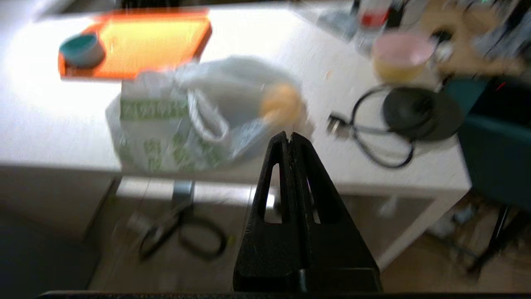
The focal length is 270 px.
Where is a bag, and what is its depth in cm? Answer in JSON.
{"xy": [200, 112], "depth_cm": 41.7}
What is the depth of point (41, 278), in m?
1.002
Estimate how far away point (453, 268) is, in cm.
106.9
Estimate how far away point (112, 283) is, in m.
1.208
